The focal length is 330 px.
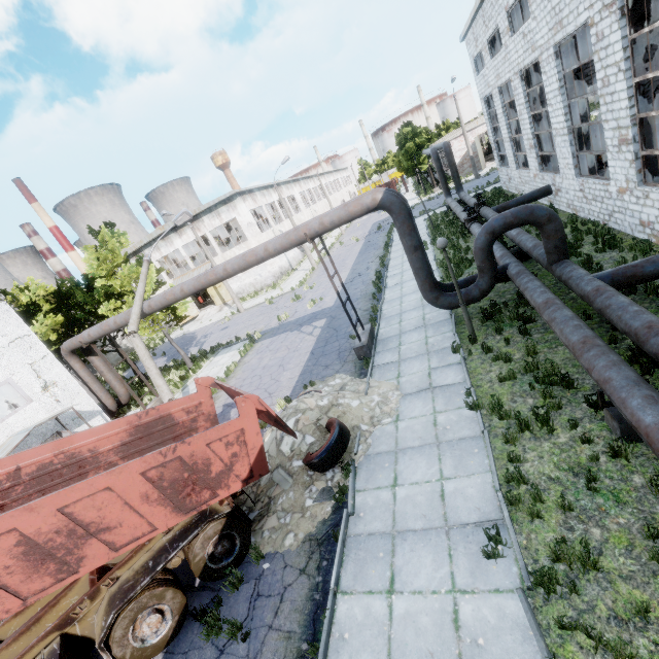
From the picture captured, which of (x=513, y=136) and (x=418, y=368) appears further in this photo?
(x=513, y=136)

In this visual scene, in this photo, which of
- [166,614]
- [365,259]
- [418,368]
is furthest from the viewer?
[365,259]

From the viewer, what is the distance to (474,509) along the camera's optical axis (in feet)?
19.4

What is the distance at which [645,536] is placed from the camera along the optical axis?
4.59 metres

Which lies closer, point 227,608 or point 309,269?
point 227,608

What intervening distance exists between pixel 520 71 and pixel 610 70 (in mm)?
8384

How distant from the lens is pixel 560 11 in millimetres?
11500

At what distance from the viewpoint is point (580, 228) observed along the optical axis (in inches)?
560

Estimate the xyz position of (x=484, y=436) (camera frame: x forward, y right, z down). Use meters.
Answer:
(7.21, 3.39, 2.33)

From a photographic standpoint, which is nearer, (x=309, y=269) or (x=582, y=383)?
(x=582, y=383)

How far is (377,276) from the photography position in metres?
20.1

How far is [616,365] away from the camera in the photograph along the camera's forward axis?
5.68 m

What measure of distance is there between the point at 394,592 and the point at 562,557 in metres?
2.57

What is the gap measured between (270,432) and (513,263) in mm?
9587

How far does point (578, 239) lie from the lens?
1311cm

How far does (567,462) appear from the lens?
5.93 meters

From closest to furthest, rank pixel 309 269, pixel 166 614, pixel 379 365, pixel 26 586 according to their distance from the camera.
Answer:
pixel 26 586 → pixel 166 614 → pixel 379 365 → pixel 309 269

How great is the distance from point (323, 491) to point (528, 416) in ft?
16.0

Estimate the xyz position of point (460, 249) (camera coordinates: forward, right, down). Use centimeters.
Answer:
(1803, 718, -437)

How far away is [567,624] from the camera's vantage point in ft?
13.8

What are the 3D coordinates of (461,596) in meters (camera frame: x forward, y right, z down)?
(4.93, 1.98, 3.99)

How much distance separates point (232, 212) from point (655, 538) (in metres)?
35.7

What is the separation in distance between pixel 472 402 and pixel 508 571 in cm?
387
